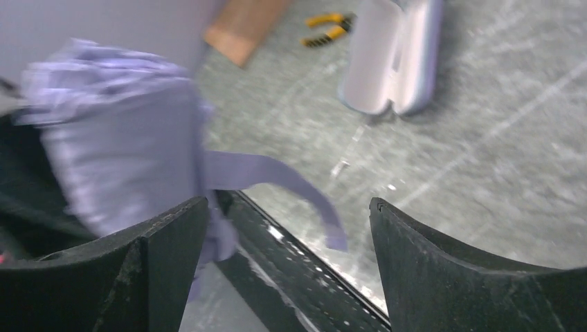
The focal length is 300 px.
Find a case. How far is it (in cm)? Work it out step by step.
Position in the image: (390, 76)
Edges: (349, 51), (436, 60)
Size in the image = √((436 − 349)² + (60 − 51)²) = 87 px
Real size ≈ 11.6 cm
Distance from the camera = focal length × real size / size in the image = 300 × 11.6 / 87 = 40.0 cm
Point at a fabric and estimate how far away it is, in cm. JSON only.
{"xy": [119, 111], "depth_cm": 12.9}
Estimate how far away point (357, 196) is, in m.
0.41
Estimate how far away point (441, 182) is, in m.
0.35
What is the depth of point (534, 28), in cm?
34.9
